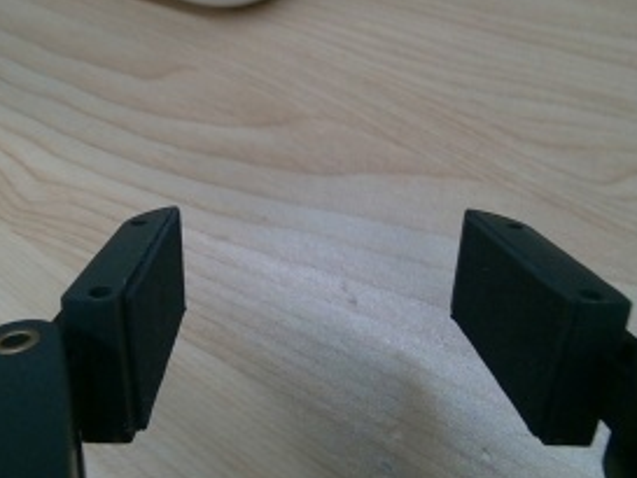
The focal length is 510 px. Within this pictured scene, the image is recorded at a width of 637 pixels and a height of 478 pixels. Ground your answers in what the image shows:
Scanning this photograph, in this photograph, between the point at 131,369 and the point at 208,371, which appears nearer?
the point at 131,369

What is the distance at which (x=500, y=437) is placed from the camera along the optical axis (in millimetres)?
119

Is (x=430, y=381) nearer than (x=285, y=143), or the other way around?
(x=430, y=381)

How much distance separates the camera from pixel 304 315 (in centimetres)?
13.4

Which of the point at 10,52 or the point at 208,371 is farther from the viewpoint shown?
the point at 10,52

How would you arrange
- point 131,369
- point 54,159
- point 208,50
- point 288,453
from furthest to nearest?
point 208,50, point 54,159, point 288,453, point 131,369

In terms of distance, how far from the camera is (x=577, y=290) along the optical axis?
2.94 inches

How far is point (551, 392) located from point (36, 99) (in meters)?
0.186

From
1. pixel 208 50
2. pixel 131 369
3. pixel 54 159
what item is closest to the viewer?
pixel 131 369

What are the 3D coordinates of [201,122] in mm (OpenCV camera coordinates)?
(-40, -40, 169)

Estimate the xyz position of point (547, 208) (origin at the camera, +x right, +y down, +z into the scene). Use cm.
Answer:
(6.5, -0.9, 14.9)

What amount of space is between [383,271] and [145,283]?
0.257ft

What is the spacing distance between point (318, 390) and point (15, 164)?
0.411 feet

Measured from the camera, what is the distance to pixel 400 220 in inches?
5.83

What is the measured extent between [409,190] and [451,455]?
0.073 meters

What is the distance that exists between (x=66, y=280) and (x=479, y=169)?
0.126 m

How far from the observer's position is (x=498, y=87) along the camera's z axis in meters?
0.174

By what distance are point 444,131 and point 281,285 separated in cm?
7.4

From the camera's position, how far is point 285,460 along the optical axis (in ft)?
0.382

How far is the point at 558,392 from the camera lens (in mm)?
77

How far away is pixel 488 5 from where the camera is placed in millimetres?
196

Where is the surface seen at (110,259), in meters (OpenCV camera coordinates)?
(-0.032, 0.003, 0.077)

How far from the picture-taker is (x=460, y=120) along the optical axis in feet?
0.546
